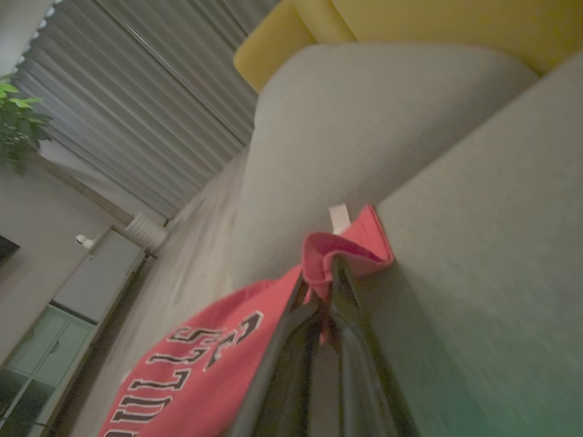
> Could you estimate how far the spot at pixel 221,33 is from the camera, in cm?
304 centimetres.
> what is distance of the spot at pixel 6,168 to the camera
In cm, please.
275 centimetres.
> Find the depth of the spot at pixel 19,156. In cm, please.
278 centimetres.
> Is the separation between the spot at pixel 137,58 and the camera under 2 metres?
No.
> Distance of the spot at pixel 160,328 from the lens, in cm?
165 centimetres.
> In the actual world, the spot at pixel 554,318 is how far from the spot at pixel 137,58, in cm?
374 centimetres.
